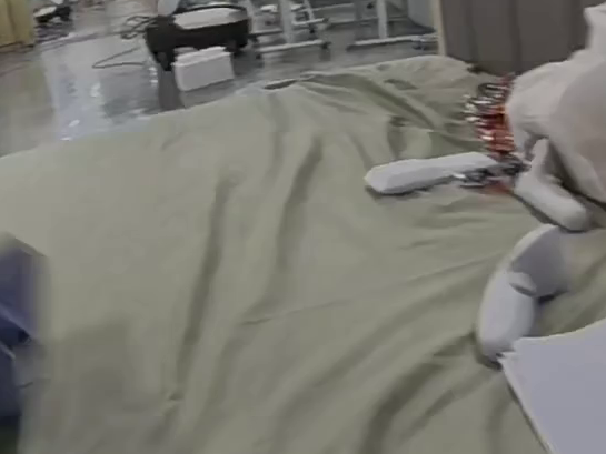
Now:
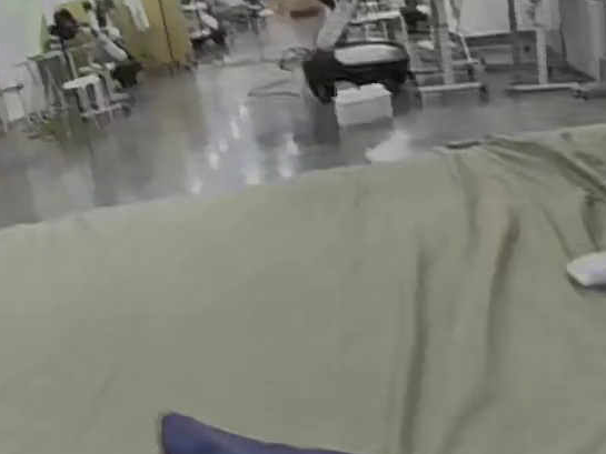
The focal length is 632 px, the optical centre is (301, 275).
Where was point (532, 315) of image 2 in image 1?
[327, 224]
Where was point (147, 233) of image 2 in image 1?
out of view
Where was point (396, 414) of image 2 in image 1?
[180, 324]
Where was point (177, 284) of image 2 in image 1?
out of view
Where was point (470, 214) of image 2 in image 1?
[277, 143]
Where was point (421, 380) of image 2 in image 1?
[210, 291]
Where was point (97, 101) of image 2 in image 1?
out of view
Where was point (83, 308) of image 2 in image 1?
out of view
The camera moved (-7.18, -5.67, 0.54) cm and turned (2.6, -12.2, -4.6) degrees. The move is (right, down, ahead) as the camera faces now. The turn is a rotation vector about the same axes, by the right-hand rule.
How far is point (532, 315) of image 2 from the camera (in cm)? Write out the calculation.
In image 1: (327, 224)
Lens distortion: too large to triangulate
Estimated depth ≈ 61.3 cm
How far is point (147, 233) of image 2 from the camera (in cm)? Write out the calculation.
In image 1: out of view, so can't triangulate
Estimated depth ≈ 104.7 cm
